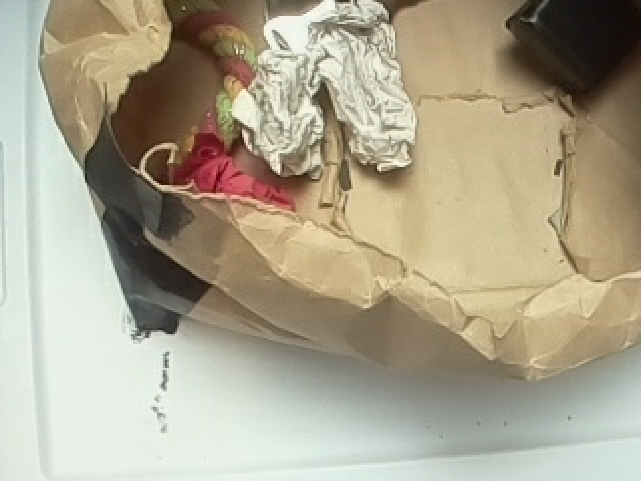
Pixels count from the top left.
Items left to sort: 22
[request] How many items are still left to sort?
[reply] 22 items
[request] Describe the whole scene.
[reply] A wrinkled brown paper bag or liner with a dark patch on its side rests on a white surface with some dark marks. Inside are a crumpled whitish wad, a red bunched-up piece, a multicoloured twisted strand and a shiny black object. Much of the bottom on the right is bare.
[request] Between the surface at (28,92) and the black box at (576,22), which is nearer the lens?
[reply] The black box at (576,22).
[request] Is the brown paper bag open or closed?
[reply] Open
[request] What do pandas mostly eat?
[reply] Bamboo
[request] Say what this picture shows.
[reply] A brown paper container with a few odd items inside, seen from above on a white surface.
